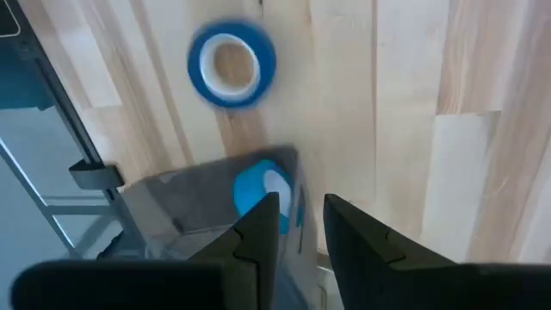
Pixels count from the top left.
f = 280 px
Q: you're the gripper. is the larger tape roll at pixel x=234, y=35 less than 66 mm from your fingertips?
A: no
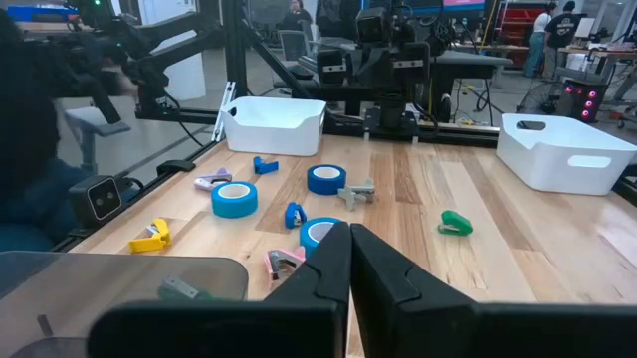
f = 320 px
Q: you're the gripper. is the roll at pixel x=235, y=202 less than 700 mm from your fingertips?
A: yes
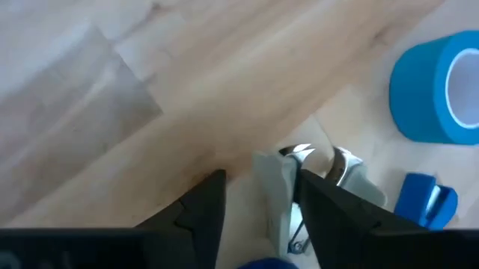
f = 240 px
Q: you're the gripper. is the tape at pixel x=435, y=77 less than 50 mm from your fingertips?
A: no
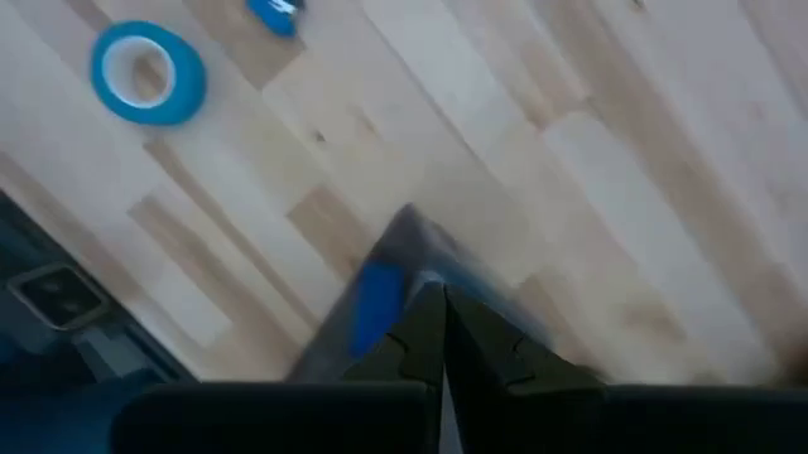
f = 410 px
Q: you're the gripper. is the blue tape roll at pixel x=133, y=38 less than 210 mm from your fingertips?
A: no
